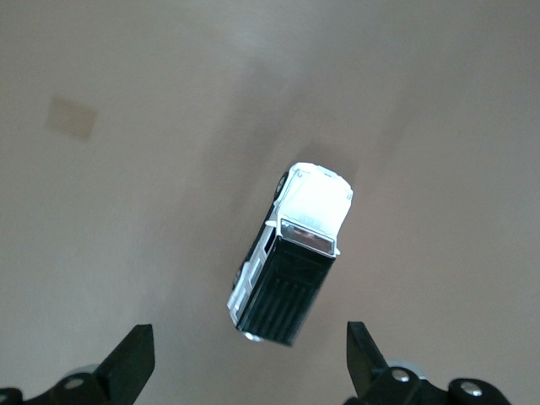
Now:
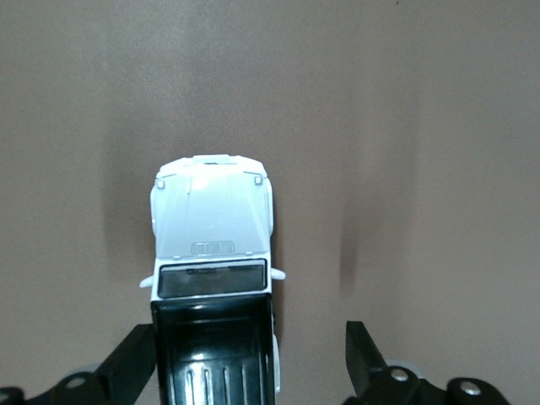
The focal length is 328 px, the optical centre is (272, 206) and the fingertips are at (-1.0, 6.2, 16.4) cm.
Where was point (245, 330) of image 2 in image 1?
[314, 271]
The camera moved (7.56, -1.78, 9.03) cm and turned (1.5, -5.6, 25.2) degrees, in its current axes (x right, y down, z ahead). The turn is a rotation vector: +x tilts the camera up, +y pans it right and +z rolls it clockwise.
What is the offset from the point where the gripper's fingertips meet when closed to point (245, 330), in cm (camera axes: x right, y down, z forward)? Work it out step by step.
Match in image 1: (314, 271)
Lens distortion: small
Without the rotation = (314, 271) rotated by (-1.5, 5.6, -25.2) degrees = (373, 249)
Disparity in x = 373 − 245 = 128 px
Pixels from centre = 373 − 272 = 101 px
Depth = (focal length × move right − pixels from centre × move ahead) / disparity = (328 × 7.56 − 101 × 9.03) / 128 = (2479.68 − 912.03) / 128 = 1567.65 / 128 = 12.2 cm
Right of the camera = (x − centre x) × depth / focal length = (245 − 272) × 12.2 / 328 = -1.0 cm
Down from the camera = (y − centre y) × depth / focal length = (330 − 206) × 12.2 / 328 = 4.6 cm
From the fingertips = (right, down, depth) − fingertips = (-1.0, 4.6, 12.2) − (-1.0, 6.2, 16.4) = (0.0, -1.6, -4.2) cm
Would closing now pinch that exact spot? no
